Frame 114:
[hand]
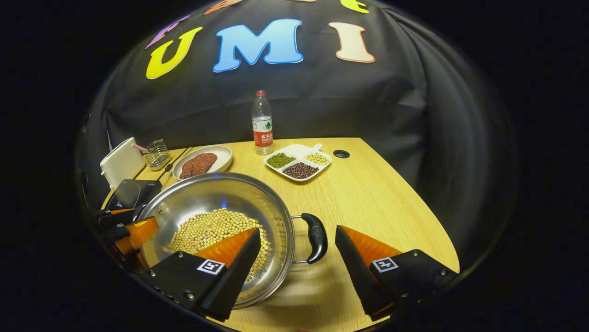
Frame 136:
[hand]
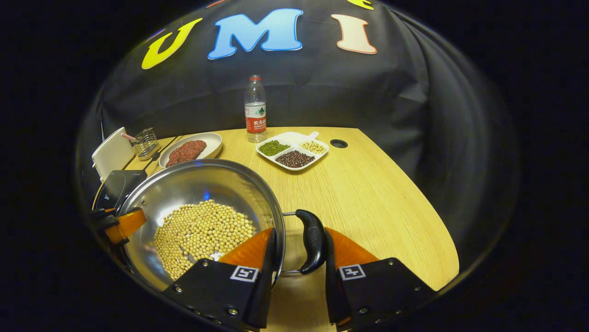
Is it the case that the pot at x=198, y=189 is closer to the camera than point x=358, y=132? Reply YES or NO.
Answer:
YES
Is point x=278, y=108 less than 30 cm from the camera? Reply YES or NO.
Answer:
NO
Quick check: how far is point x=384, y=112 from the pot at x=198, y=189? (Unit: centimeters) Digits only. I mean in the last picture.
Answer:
69.1
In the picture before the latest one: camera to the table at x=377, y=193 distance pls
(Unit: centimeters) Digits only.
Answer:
30.4
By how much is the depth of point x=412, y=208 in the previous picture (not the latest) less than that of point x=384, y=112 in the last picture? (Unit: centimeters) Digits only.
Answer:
25.1
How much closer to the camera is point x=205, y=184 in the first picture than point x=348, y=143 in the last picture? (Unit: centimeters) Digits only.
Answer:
19.6
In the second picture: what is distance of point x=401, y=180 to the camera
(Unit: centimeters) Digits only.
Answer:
29.7
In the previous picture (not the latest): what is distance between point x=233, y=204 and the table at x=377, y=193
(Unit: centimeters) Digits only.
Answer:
31.1
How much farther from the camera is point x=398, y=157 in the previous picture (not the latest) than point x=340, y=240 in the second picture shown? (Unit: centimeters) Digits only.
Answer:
50.3
